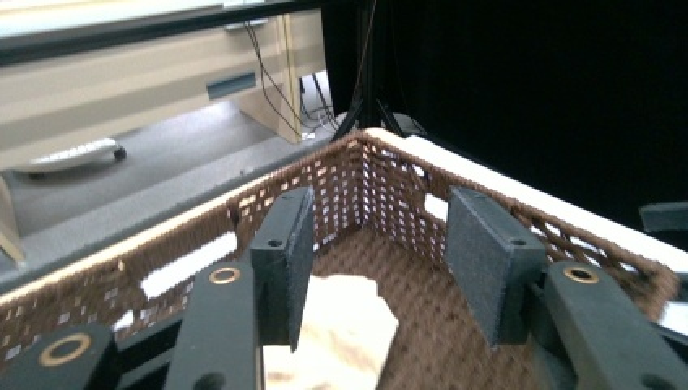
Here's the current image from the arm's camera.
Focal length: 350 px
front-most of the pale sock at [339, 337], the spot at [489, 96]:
The pale sock at [339, 337].
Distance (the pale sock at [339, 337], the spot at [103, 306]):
16.7 cm.
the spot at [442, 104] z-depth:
146.5 cm.
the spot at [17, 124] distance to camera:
106.5 cm.
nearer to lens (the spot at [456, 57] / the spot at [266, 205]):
The spot at [266, 205].
